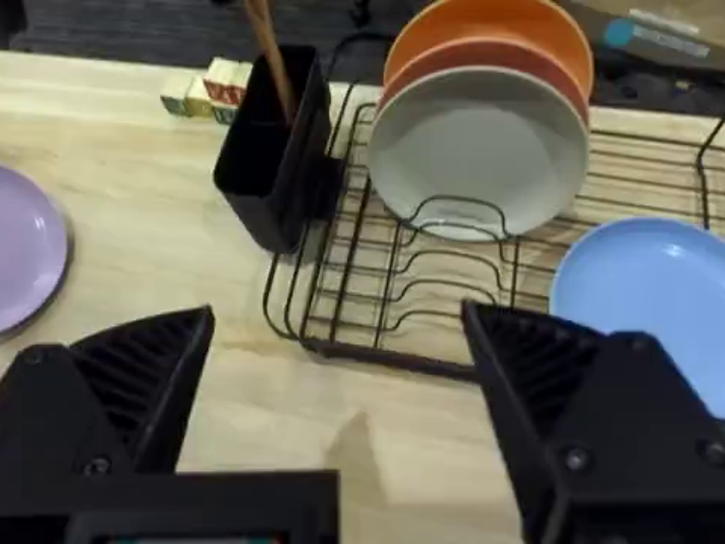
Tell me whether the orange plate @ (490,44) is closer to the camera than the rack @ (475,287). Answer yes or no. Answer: yes
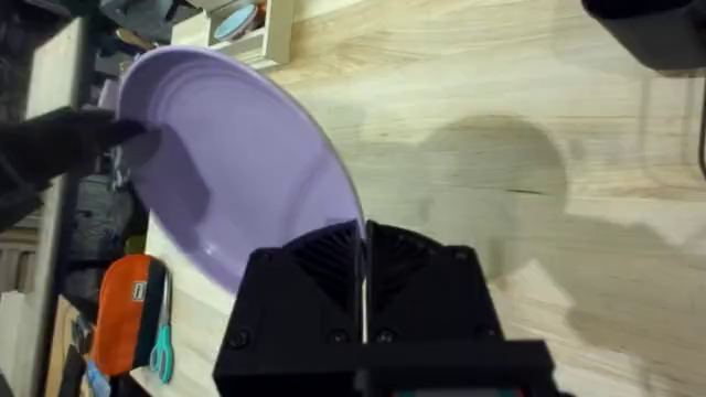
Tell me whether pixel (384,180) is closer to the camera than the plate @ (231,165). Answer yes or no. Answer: no
